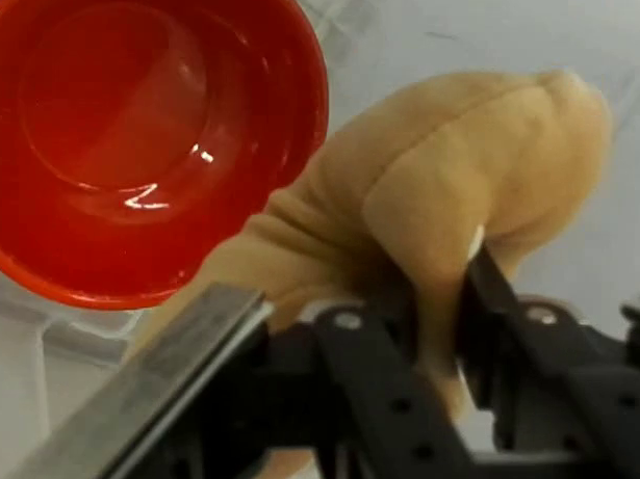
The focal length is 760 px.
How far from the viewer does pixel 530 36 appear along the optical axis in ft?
1.434

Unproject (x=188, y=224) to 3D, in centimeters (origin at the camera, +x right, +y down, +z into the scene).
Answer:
(-6.2, -0.7, 35.7)

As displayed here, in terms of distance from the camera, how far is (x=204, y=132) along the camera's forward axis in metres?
0.354

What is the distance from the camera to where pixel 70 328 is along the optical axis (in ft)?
1.294

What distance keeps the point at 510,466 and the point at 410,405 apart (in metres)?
0.014

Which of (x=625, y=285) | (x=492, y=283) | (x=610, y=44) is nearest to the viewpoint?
(x=492, y=283)

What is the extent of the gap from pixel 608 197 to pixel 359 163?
0.416 m

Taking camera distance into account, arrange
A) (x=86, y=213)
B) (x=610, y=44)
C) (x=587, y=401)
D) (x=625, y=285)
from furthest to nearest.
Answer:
1. (x=625, y=285)
2. (x=610, y=44)
3. (x=86, y=213)
4. (x=587, y=401)

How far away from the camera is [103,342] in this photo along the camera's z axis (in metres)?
0.406

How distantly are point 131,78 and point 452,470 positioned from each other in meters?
0.280

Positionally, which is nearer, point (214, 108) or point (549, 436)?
point (549, 436)

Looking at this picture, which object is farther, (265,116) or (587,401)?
(265,116)

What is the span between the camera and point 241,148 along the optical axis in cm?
35.5

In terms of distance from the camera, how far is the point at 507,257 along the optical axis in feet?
0.558

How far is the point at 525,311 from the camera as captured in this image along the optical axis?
0.434 ft

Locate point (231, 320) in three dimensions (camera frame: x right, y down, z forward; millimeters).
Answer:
(-14, 13, 122)

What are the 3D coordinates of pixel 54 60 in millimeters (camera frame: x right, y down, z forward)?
(-110, -74, 311)

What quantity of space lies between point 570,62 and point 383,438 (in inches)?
16.37

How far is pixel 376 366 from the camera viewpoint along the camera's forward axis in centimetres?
11.0

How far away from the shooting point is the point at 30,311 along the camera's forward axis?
38.2cm

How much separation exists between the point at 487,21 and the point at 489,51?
0.058 ft

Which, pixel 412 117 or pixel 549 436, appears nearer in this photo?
pixel 549 436

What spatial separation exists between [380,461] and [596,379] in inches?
1.37
